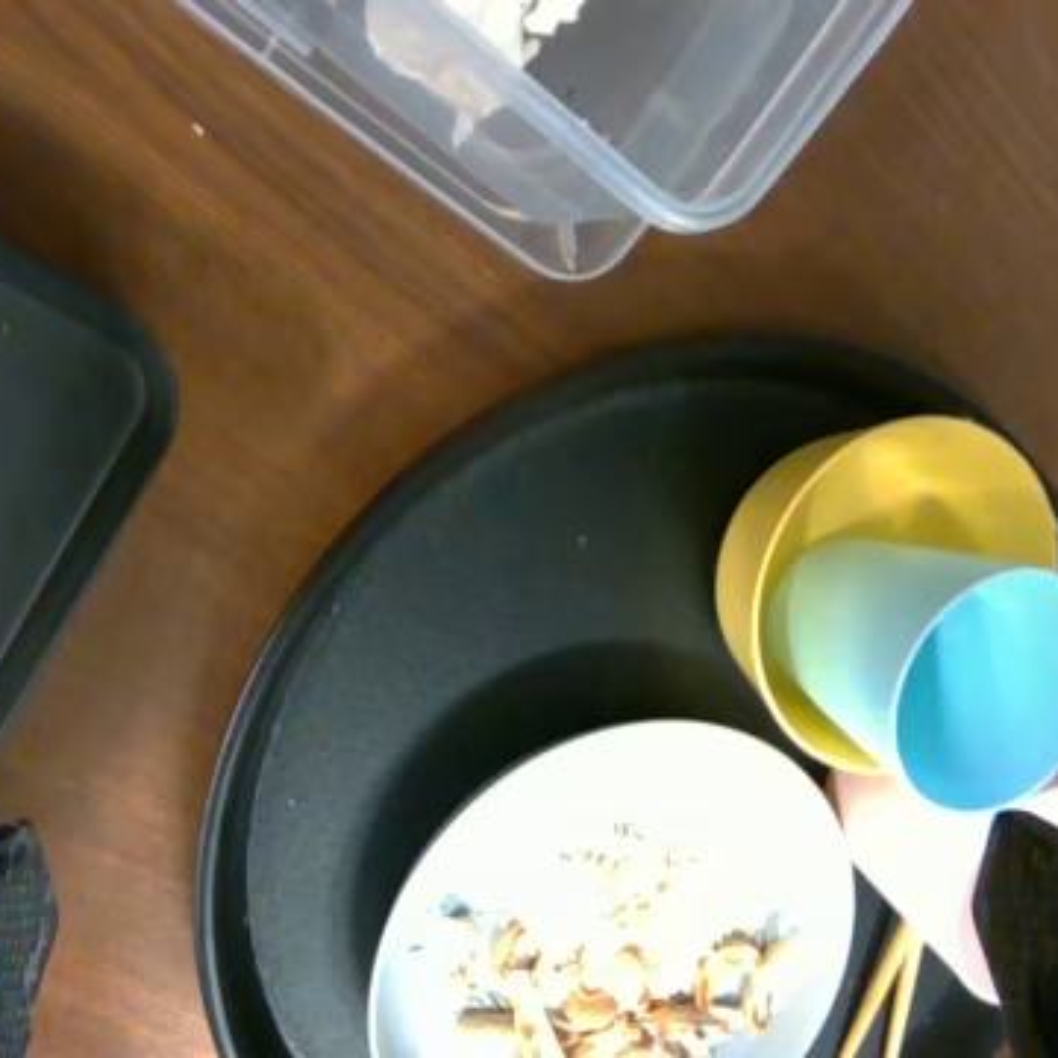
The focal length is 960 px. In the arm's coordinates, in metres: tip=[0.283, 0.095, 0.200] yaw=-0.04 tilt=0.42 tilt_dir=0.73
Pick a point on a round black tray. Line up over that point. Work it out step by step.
Round black tray: at (498, 627)
Going straight down, the gripper lands at: (308, 529)
Offset right in the image ≈ 0.060 m
Offset up in the image ≈ -0.036 m
Image right, in the arm's axes = (cos(yaw), sin(yaw)) = (cos(-0.04), sin(-0.04)) = (0.999, -0.040)
Image up, in the arm's axes = (-sin(yaw), cos(yaw)) = (0.040, 0.999)
Move = offset right * image right + offset up * image up = 0.060 * (0.999, -0.040) + (-0.036) * (0.040, 0.999) = (0.059, -0.038) m
Goal = tip + move = (0.283, 0.095) + (0.059, -0.038) = (0.342, 0.057) m
Distance to move = sqrt(0.059^2 + (-0.038)^2) = 0.070 m
Lined up before moving (within 0.02 m)? 0.070 >= 0.02, so no
